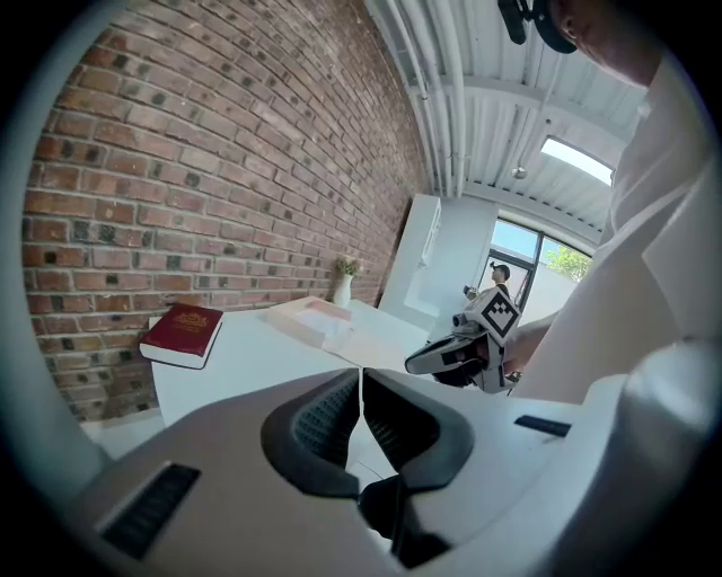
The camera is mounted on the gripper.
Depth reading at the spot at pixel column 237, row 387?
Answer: Approximately 29.4 cm.
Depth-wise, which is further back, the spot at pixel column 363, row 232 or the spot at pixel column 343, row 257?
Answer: The spot at pixel column 363, row 232.
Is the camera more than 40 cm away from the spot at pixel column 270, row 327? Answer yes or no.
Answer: Yes.
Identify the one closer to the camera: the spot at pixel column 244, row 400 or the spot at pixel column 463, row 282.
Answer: The spot at pixel column 244, row 400.
